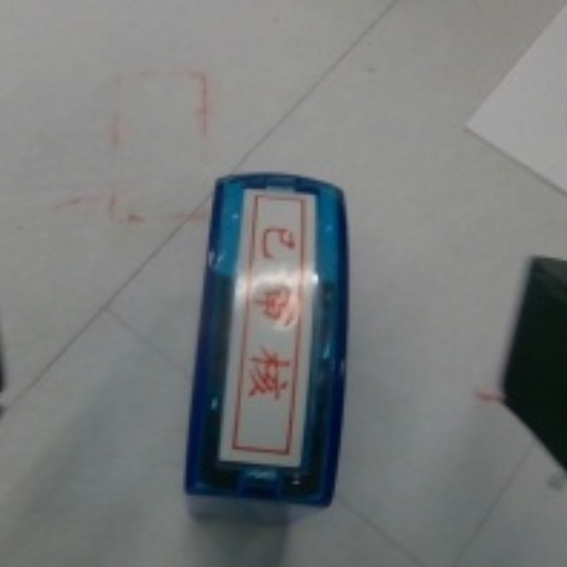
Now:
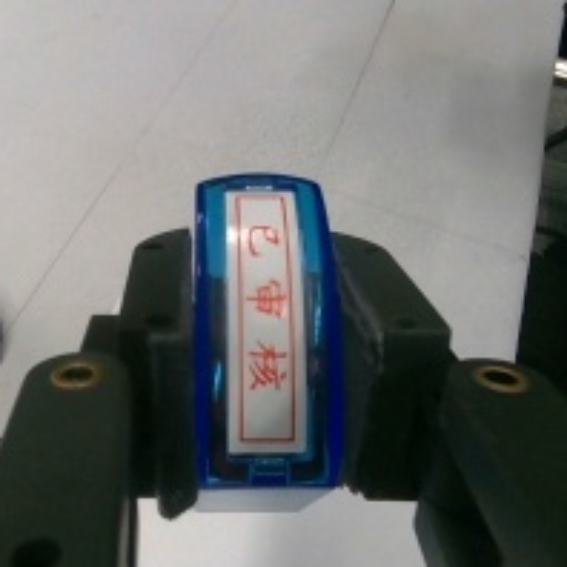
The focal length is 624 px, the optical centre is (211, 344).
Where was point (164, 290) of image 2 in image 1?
on the gripper
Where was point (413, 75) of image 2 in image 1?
out of view
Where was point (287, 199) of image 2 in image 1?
moved
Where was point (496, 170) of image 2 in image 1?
out of view
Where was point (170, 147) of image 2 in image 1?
out of view
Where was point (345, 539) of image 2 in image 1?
out of view
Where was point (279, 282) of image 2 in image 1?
moved
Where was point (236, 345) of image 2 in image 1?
moved
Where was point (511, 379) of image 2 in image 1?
on the gripper
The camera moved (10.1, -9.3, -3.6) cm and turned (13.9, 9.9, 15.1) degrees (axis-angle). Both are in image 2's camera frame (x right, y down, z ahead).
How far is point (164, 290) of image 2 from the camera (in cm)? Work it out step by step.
In image 1: it moves with the camera, so can't triangulate
Estimated depth ≈ 9.7 cm
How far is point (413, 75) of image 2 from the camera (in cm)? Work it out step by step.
In image 1: out of view, so can't triangulate
Estimated depth ≈ 35.9 cm
